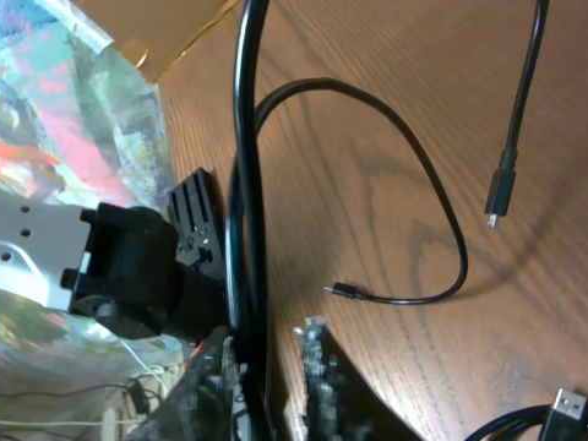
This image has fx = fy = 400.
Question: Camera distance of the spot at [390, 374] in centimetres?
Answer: 29.2 centimeters

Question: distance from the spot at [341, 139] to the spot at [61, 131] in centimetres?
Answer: 64.9 centimeters

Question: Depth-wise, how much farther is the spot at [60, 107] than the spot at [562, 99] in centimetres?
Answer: 43.0 centimeters

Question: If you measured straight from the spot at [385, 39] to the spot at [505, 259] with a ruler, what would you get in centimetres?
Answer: 28.5 centimeters

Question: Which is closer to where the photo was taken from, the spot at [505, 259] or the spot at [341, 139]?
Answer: the spot at [505, 259]

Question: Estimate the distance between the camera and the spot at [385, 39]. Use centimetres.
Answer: 45.1 centimeters

